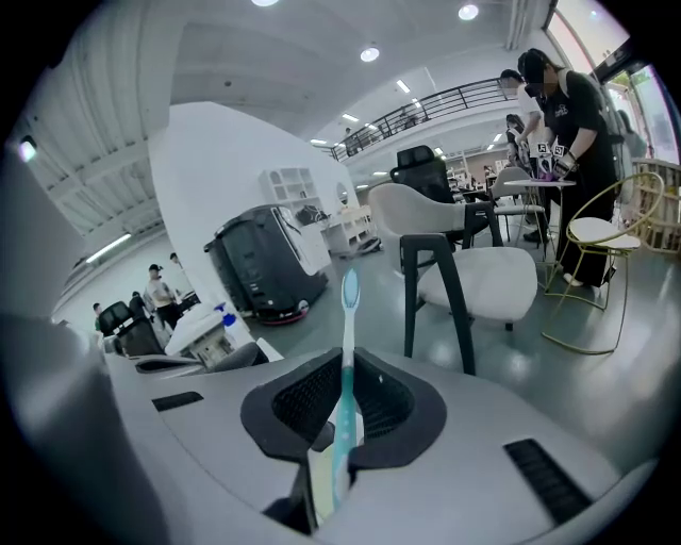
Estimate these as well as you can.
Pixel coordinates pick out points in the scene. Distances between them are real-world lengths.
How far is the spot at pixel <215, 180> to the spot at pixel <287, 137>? 6.1 feet
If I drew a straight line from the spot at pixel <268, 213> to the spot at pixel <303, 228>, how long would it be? 3.2 feet
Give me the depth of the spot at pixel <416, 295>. 1.4 feet
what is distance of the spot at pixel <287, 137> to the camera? 8.5 feet
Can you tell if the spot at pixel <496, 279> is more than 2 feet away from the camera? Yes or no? no
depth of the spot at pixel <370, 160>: 15.8 feet
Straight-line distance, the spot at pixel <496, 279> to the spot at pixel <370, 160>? 19.4 feet
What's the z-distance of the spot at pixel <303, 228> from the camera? 7.3 feet
